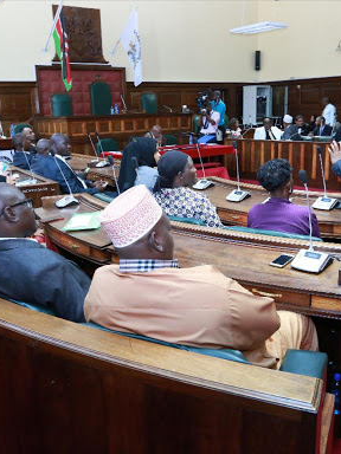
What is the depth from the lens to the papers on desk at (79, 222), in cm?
260.0
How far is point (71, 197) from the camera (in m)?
3.21
